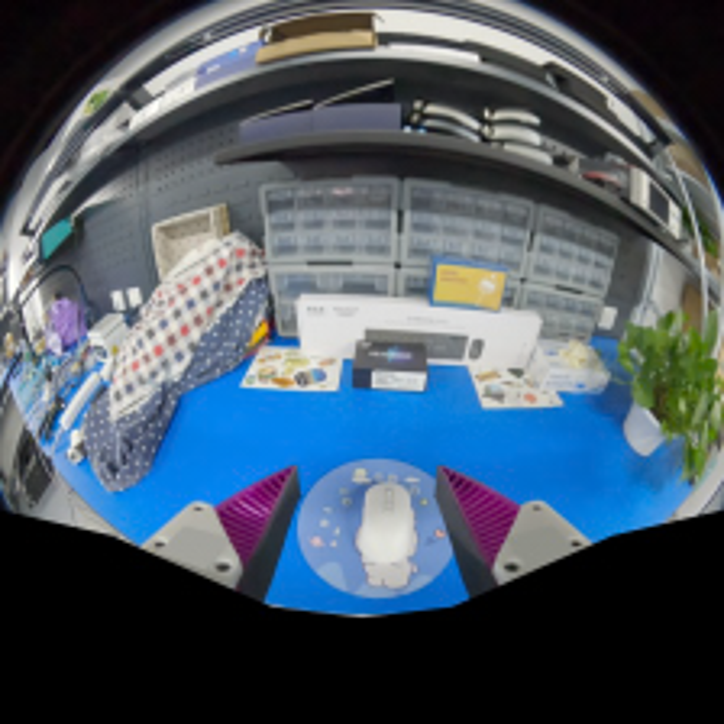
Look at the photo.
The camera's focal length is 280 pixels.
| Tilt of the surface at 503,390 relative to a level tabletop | 1 degree |
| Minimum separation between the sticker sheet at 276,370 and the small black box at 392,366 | 3.4 centimeters |
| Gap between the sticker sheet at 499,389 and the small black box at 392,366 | 11.0 centimeters |
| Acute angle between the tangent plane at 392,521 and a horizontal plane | 11 degrees |
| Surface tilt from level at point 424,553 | 2 degrees |
